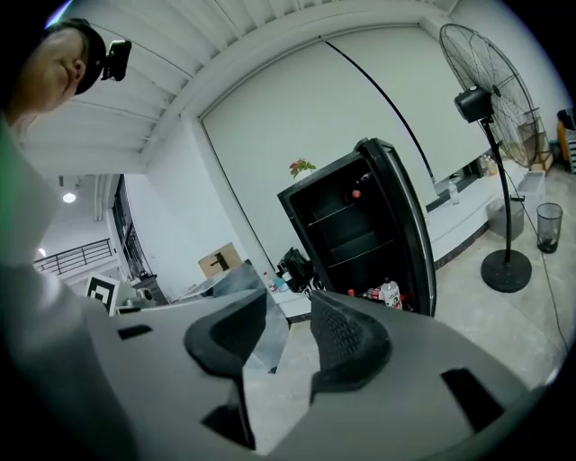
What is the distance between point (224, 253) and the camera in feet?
3.94

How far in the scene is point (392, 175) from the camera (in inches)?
13.92

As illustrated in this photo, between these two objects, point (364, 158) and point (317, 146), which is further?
point (317, 146)

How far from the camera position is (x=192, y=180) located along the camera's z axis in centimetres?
120.3

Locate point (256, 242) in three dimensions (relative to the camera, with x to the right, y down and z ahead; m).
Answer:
(-0.328, 0.159, 1.343)

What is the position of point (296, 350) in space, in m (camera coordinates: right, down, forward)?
(0.065, 0.996, 0.865)

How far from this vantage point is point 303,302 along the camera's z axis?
1117 mm

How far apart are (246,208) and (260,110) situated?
3.335 feet

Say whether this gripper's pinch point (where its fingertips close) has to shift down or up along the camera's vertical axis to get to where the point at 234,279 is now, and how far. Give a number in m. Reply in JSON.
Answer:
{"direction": "down", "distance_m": 0.326}

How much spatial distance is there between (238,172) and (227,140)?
0.41m

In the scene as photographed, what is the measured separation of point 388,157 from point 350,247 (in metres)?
0.54

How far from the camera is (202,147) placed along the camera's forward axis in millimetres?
1183

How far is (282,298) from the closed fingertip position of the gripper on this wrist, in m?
1.23

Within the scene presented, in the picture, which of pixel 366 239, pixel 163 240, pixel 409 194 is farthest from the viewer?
pixel 163 240

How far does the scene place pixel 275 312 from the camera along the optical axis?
111.1 cm

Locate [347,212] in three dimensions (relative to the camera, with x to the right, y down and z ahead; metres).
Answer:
(0.335, -0.084, 0.726)

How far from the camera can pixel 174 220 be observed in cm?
139.3

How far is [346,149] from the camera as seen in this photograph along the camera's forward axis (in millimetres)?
974

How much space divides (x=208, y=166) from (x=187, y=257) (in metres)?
1.12

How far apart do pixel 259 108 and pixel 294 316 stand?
209.1cm

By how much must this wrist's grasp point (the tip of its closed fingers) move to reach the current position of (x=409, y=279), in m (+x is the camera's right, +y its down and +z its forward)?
(0.526, 0.172, 0.336)

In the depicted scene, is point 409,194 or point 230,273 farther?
point 230,273

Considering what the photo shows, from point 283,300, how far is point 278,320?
0.615 feet

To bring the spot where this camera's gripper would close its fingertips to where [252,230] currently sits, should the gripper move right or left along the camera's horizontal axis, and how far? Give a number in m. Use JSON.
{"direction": "left", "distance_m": 0.366}

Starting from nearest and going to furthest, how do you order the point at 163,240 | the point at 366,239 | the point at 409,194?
1. the point at 409,194
2. the point at 366,239
3. the point at 163,240

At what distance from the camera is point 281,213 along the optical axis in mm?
1240

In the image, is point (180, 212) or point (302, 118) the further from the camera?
point (180, 212)
